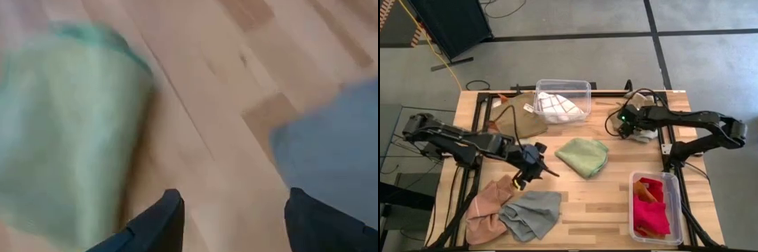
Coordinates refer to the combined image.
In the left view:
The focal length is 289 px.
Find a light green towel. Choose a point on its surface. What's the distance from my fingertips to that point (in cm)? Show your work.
Where the fingertips would meet: at (233, 205), depth: about 11.0 cm
Light green towel: at (63, 160), depth: about 26.2 cm
Ahead = object depth - fingertip depth = 26.2 - 11.0 = 15.2 cm
Right of the fingertips: about -14.2 cm
Down from the fingertips: about -1.4 cm
Distance = sqrt(ahead^2 + right^2 + down^2) = sqrt(15.2^2 + (-14.2)^2 + (-1.4)^2) = 20.8 cm
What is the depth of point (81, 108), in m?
0.271
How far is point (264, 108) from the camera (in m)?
0.278
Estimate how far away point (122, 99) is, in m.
0.260
